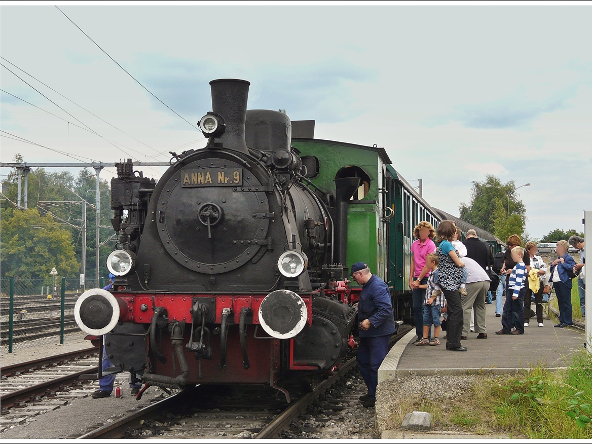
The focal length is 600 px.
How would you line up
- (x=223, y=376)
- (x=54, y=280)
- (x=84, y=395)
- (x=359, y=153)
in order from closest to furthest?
(x=223, y=376) → (x=84, y=395) → (x=359, y=153) → (x=54, y=280)

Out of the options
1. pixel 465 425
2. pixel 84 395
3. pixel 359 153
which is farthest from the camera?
pixel 359 153

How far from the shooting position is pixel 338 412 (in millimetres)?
6381

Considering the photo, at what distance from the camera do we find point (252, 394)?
718 cm

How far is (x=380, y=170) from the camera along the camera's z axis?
9.50m

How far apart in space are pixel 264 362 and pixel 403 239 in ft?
19.1

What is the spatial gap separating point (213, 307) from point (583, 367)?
335 cm

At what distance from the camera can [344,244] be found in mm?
8309

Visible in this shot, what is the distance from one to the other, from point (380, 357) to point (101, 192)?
5488cm

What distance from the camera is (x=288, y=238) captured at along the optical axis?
616cm

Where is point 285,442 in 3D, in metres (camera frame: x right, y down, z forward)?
(-0.07, 1.57, 4.27)

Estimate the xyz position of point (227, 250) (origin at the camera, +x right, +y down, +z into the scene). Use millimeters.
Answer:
(-715, 293, 6238)

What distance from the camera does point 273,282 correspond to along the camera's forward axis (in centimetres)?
615

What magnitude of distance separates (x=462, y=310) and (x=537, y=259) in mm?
3365

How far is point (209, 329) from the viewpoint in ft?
19.0

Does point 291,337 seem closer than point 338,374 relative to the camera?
Yes

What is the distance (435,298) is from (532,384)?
9.35 ft

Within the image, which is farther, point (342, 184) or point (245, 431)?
point (342, 184)

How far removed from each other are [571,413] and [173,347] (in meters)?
3.49

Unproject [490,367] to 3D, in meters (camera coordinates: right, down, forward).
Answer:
(1.85, 1.38, 5.68)

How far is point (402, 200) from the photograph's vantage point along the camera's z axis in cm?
1127

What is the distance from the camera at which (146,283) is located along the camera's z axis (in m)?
6.38
